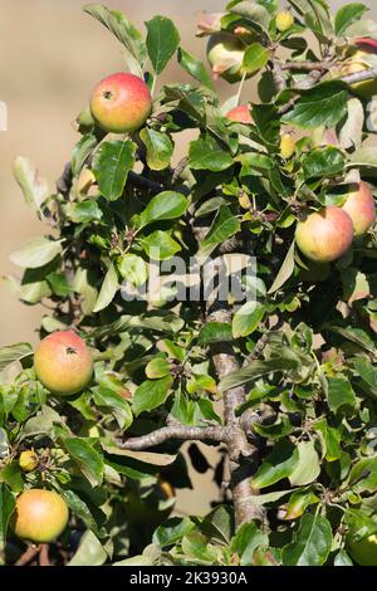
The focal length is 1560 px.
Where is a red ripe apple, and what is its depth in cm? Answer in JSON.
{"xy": [63, 362], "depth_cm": 173.4}
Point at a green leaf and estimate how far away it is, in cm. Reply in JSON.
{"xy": [256, 371], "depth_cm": 163.3}
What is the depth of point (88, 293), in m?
1.984
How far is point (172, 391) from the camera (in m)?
1.822
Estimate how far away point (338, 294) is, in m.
1.841
